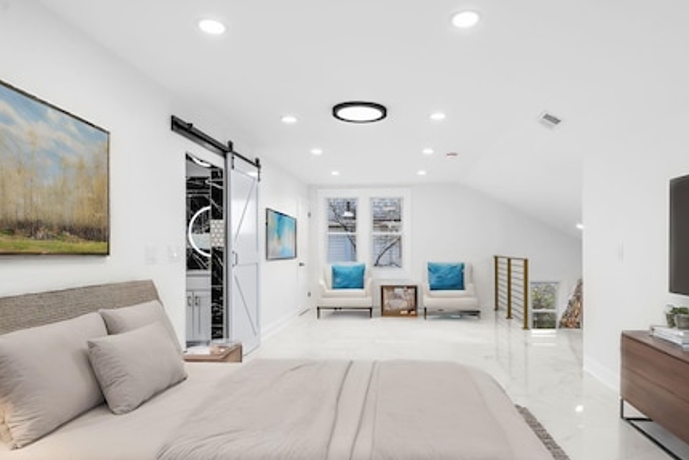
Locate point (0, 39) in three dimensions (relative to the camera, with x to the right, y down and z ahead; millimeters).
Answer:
(-1538, -850, 2395)

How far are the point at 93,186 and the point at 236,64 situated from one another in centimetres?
118

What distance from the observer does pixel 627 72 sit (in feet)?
9.95

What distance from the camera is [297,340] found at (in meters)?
6.35

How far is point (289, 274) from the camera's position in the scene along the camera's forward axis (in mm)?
7850

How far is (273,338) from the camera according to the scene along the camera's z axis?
6.47 meters

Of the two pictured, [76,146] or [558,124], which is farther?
[558,124]

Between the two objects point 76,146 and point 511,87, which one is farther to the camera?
point 511,87

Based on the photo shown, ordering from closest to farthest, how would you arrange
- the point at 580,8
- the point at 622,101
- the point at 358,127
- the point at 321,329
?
1. the point at 580,8
2. the point at 622,101
3. the point at 358,127
4. the point at 321,329

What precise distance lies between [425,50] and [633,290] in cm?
250

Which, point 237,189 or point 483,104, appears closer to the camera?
point 483,104

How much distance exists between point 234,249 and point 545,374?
11.1 ft

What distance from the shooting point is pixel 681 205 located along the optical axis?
10.0 feet

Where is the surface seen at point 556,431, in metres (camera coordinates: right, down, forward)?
(1.41, 1.34, 3.04)

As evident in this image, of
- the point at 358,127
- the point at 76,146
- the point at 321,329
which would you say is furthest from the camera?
the point at 321,329

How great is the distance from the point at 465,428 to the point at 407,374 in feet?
2.66

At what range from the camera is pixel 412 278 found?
910 cm

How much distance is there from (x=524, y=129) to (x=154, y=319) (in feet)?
12.2

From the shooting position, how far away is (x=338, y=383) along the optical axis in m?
2.50

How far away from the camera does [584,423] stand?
10.4 ft

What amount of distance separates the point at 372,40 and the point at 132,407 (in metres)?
2.32

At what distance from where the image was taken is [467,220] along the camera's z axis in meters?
9.02

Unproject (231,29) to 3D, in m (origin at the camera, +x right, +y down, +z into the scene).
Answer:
(-0.61, -1.10, 2.84)
